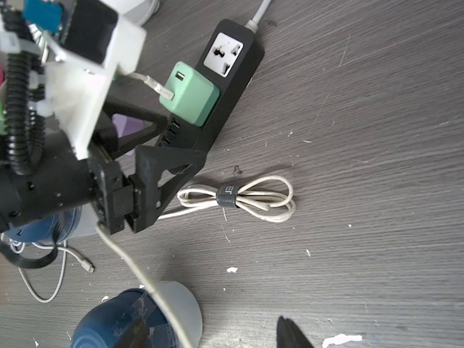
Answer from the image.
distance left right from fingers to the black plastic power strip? left by 0.037 m
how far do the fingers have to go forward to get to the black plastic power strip 0.196 m
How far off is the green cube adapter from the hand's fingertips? 0.186 m
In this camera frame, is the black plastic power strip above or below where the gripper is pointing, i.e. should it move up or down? up
